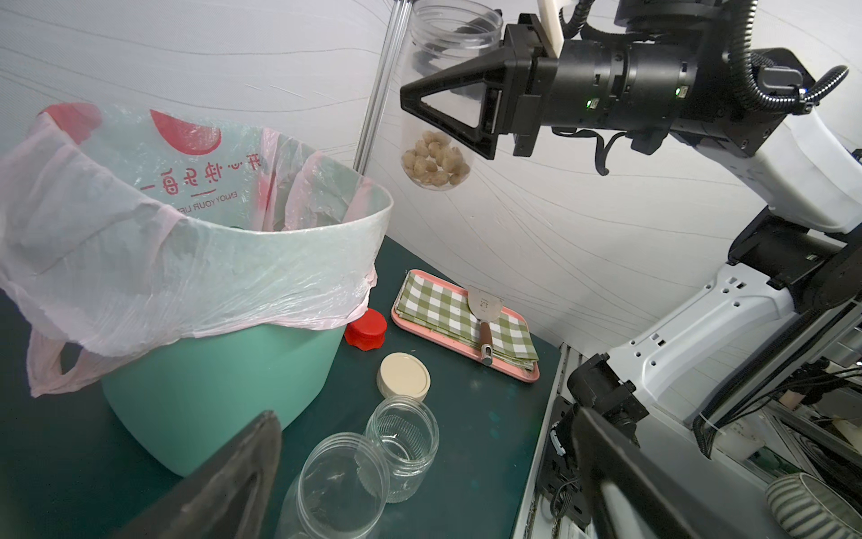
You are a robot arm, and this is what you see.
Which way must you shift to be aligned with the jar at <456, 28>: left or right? right
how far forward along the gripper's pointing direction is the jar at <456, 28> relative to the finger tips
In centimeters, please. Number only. 17.6
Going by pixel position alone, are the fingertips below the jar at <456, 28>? yes
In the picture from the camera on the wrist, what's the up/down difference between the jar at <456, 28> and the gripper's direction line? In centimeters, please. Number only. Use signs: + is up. +12.5
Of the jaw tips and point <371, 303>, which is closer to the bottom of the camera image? the jaw tips
